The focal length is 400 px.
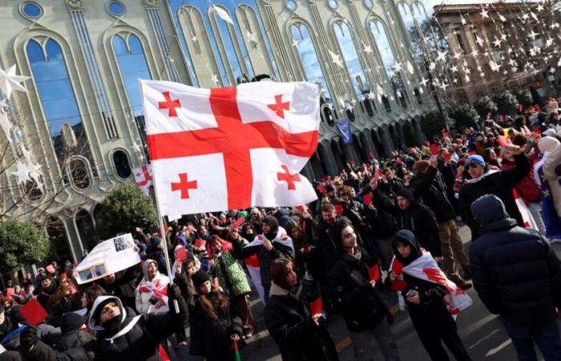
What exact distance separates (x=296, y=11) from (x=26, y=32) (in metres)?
18.6

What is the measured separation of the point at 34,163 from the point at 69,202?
4647 mm

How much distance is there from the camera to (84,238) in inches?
888

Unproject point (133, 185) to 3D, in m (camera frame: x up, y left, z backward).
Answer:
(-0.28, 7.78, -21.34)

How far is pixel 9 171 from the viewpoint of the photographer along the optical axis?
19391 mm

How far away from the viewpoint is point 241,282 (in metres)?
6.09

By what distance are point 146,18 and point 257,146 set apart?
25.2 metres

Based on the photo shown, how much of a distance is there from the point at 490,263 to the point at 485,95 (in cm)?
4041

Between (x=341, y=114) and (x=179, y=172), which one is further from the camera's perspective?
(x=341, y=114)

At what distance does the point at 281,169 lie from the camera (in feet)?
13.5

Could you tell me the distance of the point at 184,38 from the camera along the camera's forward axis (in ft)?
87.3

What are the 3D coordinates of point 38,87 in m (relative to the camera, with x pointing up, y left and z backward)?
(5.02, 13.11, -21.89)

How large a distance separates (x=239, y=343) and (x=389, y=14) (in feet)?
129

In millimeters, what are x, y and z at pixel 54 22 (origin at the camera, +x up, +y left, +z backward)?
(9046, 12939, -23062)

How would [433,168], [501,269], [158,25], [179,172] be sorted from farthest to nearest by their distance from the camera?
1. [158,25]
2. [433,168]
3. [179,172]
4. [501,269]

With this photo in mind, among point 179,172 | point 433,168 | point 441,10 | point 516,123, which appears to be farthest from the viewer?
point 441,10

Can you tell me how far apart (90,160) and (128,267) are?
63.3 ft

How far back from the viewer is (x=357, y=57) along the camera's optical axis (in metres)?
33.4

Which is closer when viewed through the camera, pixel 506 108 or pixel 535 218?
pixel 535 218

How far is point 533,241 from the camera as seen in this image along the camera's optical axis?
2.78 metres

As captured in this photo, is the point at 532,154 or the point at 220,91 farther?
the point at 532,154

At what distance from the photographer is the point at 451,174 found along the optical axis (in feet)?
30.7

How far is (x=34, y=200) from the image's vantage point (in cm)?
1986
